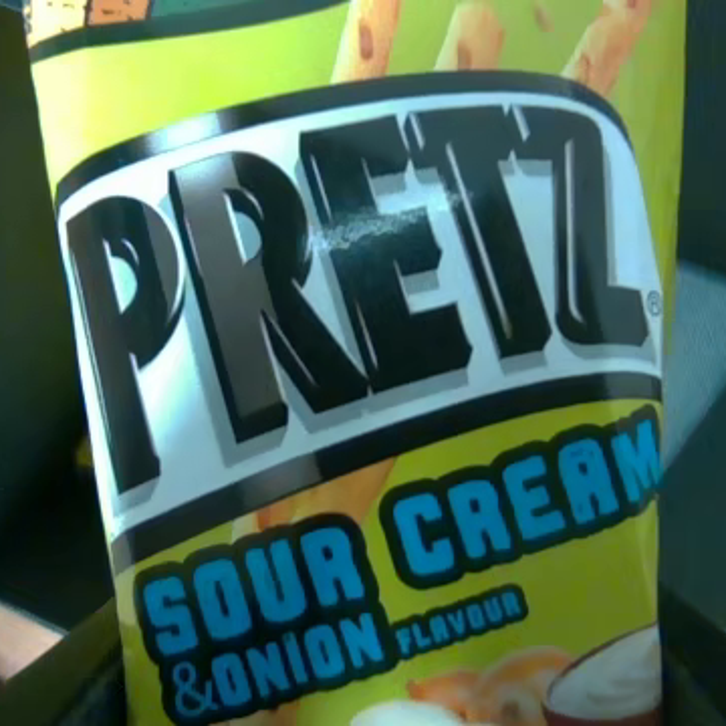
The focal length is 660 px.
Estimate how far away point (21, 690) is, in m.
0.058
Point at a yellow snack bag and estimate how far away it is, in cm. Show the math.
Position in the image: (364, 178)
Endpoints: (81, 363), (660, 363)
Apparent size = 660 − 81 = 579 px
Real size ≈ 5.7 cm
Distance = focal length × real size ÷ apparent size = 660 × 5.7 ÷ 579 = 6.5 cm
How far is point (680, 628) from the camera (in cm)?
6.8
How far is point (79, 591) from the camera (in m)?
0.215
